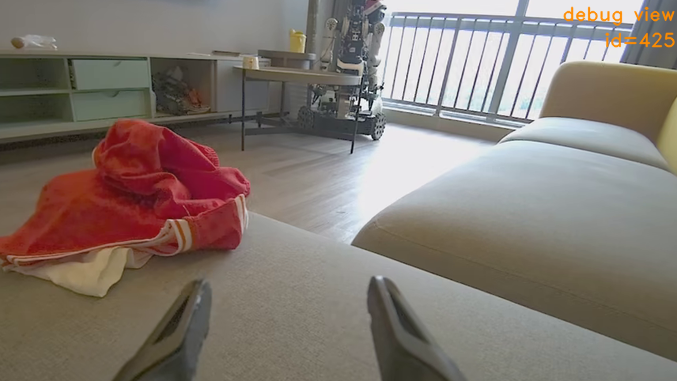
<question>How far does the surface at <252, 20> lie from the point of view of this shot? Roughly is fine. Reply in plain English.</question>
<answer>The camera is 3.0 m from the surface at <252, 20>.</answer>
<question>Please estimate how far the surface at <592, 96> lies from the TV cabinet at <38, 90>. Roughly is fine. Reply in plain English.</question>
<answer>The distance is about 2.8 m.</answer>
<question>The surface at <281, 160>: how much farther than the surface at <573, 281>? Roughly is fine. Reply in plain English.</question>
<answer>Roughly 1.7 m.</answer>
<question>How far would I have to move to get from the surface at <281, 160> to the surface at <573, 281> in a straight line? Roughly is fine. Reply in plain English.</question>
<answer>Roughly 1.8 m.</answer>
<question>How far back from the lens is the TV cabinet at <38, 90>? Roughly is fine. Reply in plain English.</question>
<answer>Roughly 1.7 m from the viewpoint.</answer>
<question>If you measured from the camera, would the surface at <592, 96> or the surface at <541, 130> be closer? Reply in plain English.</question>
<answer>The nearer one is the surface at <541, 130>.</answer>
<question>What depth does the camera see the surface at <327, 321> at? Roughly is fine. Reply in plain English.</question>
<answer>About 0.3 m from the camera.</answer>
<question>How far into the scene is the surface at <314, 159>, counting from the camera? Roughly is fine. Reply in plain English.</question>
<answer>Its depth is about 2.3 m.</answer>
